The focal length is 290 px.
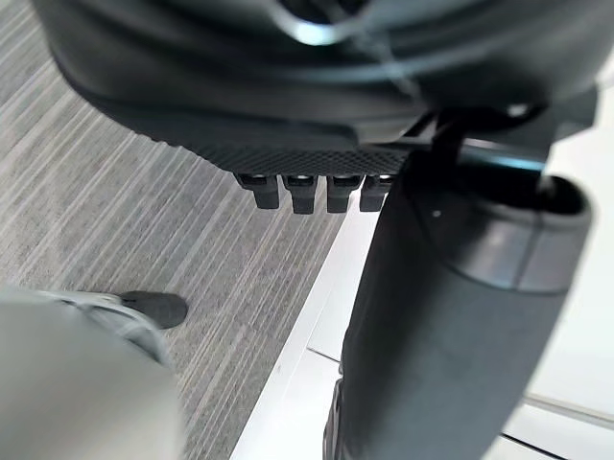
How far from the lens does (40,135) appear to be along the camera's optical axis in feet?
1.511

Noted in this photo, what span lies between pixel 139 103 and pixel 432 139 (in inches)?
2.03

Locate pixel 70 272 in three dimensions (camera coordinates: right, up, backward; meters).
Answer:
(-0.405, -0.047, -0.469)

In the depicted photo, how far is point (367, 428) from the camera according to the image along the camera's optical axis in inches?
2.38

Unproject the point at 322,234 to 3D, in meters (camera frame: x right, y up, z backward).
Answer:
(0.010, 0.025, -0.715)

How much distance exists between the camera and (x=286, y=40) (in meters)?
0.039

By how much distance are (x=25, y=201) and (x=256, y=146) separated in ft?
1.952

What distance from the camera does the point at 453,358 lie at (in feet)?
0.159

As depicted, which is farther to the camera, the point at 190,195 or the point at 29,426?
the point at 190,195

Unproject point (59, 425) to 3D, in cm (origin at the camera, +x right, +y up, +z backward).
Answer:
(-13.7, -9.7, -15.0)

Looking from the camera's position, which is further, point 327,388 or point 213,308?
point 213,308

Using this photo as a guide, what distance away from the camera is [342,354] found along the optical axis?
0.243 feet

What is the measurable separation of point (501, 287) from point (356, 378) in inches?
1.34

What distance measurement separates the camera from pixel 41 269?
45.2cm

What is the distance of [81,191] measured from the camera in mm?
483

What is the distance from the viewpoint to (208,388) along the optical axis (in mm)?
557

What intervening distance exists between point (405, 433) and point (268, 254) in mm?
598

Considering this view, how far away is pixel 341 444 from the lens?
0.233 ft

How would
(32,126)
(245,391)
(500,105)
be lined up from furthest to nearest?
(245,391), (32,126), (500,105)

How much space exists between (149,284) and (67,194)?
194mm

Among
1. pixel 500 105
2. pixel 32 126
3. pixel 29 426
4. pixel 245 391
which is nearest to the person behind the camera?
pixel 500 105

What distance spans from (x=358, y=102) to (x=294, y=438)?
1.731 feet

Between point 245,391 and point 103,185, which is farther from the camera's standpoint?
point 245,391
